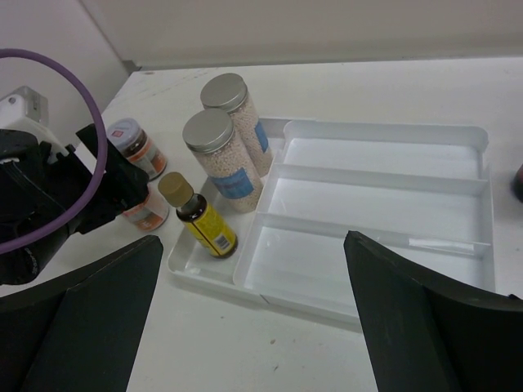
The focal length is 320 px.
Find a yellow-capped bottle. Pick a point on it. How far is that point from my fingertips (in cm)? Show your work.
Where the fingertips would meet: at (252, 240), depth ~ 14.9 cm
Yellow-capped bottle: at (198, 216), depth ~ 35.4 cm
Forward = object depth - fingertip depth = 35.4 - 14.9 = 20.5 cm
Right of the fingertips ~ -6.5 cm
Down from the fingertips ~ 0.0 cm
Straight-line distance = sqrt(forward**2 + right**2 + down**2) = sqrt(20.5**2 + (-6.5)**2 + 0.0**2) = 21.5 cm
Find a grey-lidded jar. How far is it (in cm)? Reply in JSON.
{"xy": [225, 93], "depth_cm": 38.2}
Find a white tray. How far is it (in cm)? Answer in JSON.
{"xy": [407, 185], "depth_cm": 41.1}
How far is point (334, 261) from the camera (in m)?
0.390
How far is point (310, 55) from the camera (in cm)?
63.9
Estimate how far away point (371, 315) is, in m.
0.113
